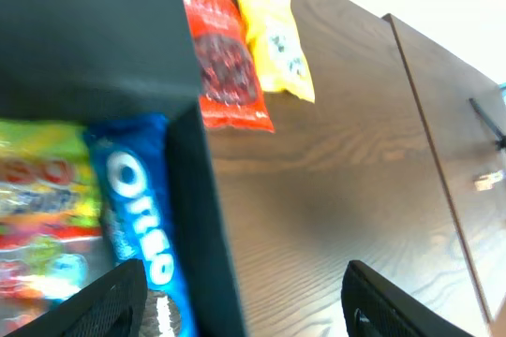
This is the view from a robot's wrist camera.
Relative to the blue packet at 124,140, is steering to the left a move toward or away from it?
Toward
If the yellow packet at 272,31 and the blue packet at 124,140 swapped places, which way would the yellow packet at 272,31 have to move across the image, right or left?
Left
